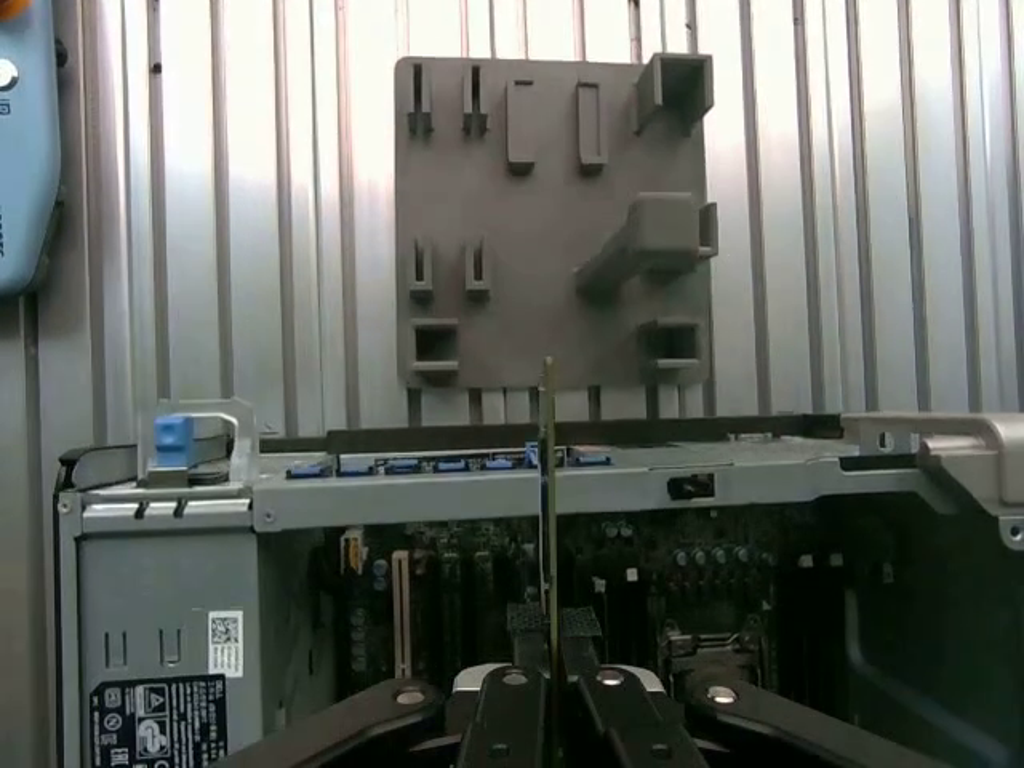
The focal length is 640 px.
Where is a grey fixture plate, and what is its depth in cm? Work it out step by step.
Location: (506, 204)
Edges: (397, 224), (714, 220)
Apparent span = sqrt((714 - 397)^2 + (224 - 220)^2) = 317 px
Physical span ≈ 20.0 cm
Distance from the camera = focal length * physical span / apparent span = 640 * 20.0 / 317 = 40.4 cm
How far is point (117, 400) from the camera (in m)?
0.396
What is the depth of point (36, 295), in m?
0.393
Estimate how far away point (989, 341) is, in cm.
45.0
